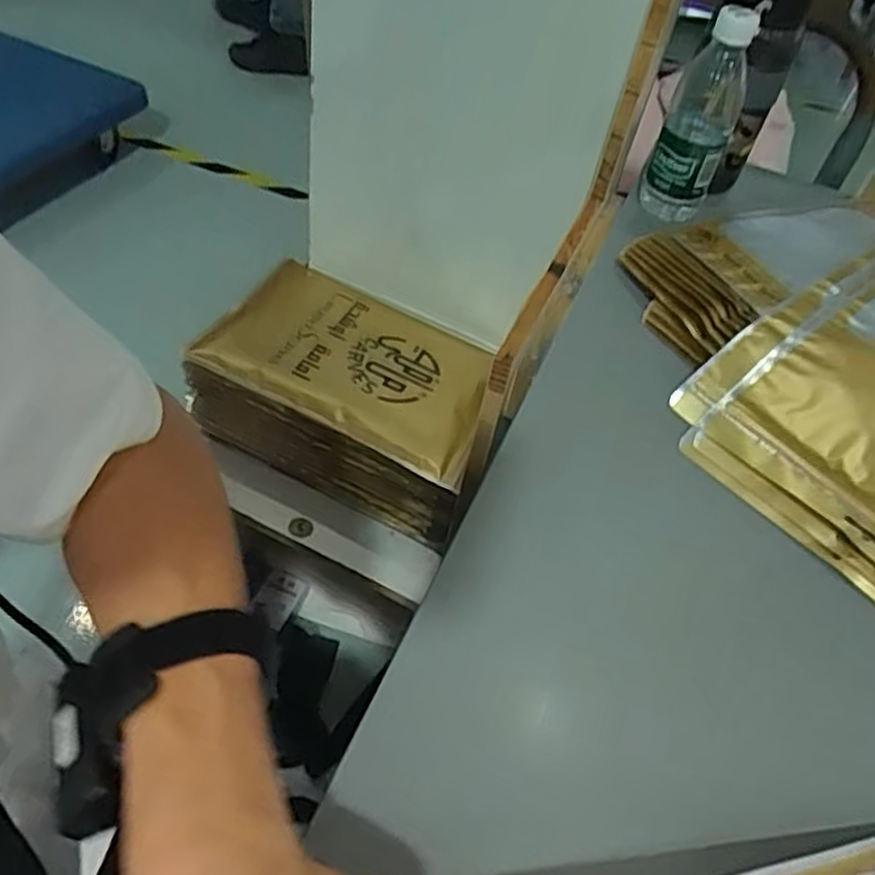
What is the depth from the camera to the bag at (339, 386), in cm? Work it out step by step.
Edges: (197, 337), (465, 470)
Real span across the view ≈ 35.1 cm
Span in the image = √((465 − 197)² + (470 − 337)²) = 299 px
Focal length ≈ 750 px
Depth = focal length × real span / span in the image = 750 × 35.1 / 299 = 88.0 cm
